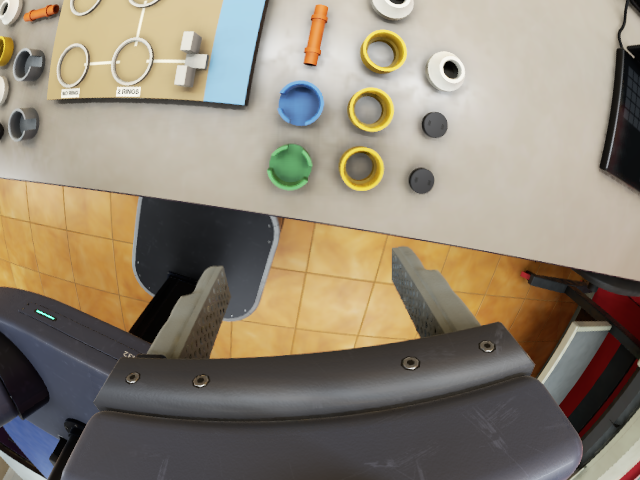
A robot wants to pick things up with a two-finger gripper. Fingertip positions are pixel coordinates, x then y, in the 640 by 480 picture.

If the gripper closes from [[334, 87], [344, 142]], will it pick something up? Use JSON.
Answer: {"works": false, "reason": "slips"}

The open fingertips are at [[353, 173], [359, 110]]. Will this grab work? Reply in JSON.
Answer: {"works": false, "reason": "blocked"}

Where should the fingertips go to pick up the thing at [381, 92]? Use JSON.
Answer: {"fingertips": [[362, 80], [374, 139]]}

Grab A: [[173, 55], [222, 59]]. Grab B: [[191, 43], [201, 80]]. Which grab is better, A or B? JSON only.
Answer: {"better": "A", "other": "finger_hits_object"}

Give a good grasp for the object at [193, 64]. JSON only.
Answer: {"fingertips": [[176, 60], [216, 62]]}

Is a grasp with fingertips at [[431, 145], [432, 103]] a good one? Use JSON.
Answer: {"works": true}

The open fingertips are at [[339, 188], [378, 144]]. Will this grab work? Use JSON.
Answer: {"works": true}

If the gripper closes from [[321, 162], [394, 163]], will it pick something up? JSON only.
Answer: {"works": true}

